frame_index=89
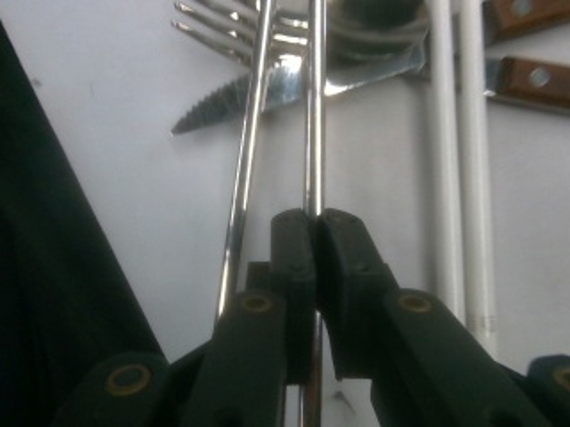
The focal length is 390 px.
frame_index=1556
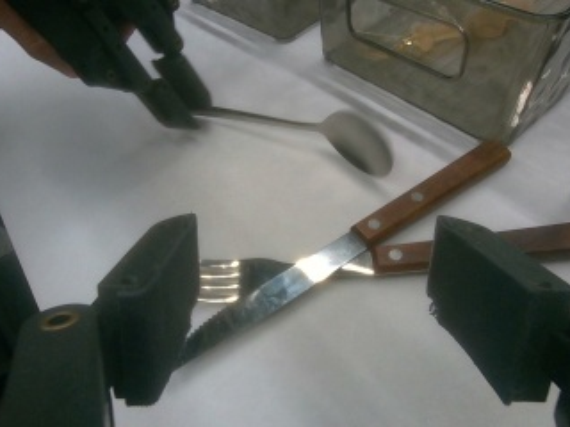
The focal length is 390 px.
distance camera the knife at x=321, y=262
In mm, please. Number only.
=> 188
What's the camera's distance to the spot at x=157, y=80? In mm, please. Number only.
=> 225
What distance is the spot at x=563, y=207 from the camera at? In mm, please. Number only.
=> 193
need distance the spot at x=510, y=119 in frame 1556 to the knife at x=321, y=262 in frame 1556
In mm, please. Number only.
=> 125
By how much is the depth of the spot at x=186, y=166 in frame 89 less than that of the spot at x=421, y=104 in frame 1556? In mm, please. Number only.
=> 110
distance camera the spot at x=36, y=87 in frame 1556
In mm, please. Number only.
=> 333
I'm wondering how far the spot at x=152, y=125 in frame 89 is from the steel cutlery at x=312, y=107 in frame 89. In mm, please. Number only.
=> 59
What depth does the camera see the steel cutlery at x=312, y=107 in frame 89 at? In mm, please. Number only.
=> 106
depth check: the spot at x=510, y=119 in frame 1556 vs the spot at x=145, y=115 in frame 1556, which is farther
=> spot at x=145, y=115 in frame 1556
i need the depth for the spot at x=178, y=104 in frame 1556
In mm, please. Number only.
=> 237
